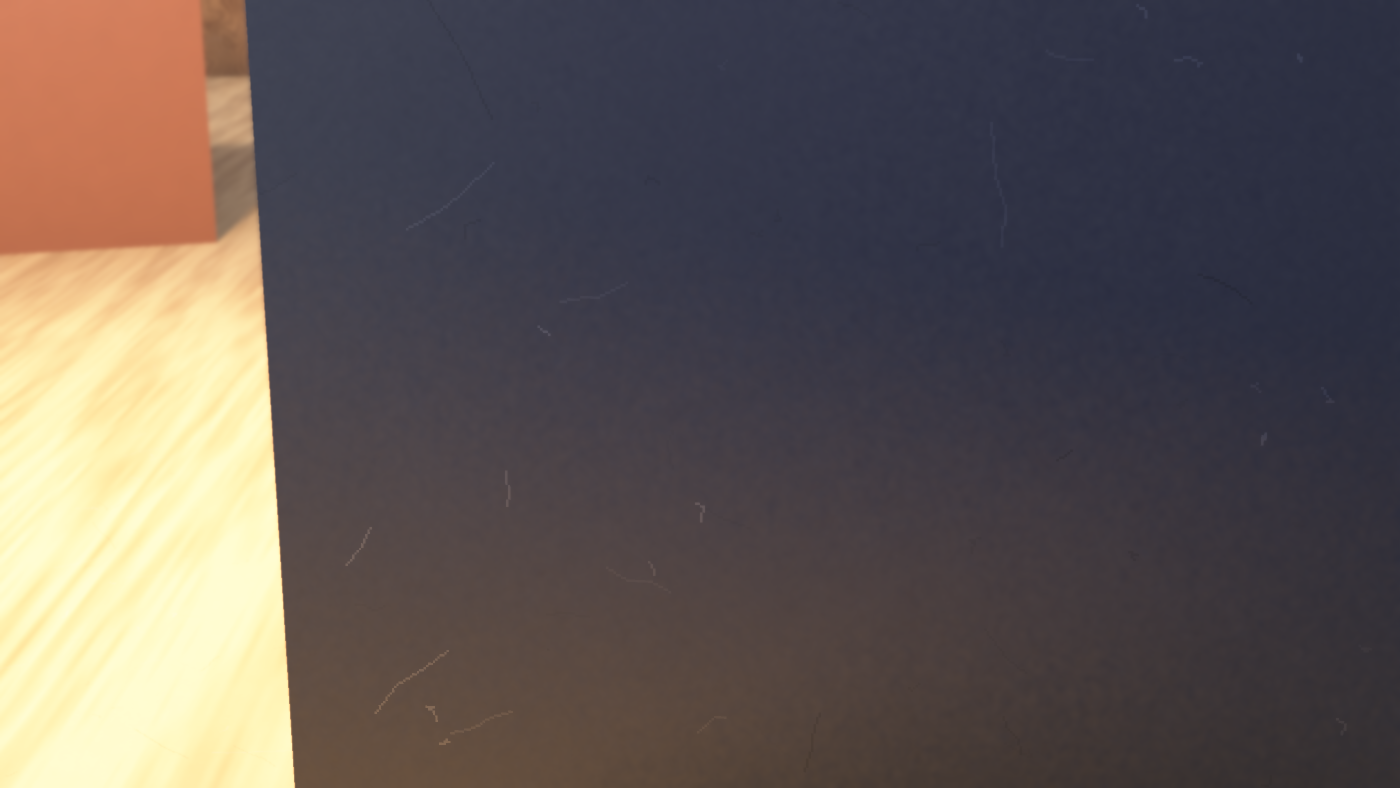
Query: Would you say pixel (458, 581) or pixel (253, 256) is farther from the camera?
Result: Pixel (253, 256) is further.
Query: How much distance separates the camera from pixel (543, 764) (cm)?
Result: Maybe 28.5 centimeters.
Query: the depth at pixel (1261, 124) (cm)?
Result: Looks like 24.7 centimeters.
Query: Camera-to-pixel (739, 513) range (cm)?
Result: It's roughly 27.1 centimeters from the lens.
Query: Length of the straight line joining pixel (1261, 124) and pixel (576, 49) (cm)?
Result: About 8.8 centimeters, straight-line.
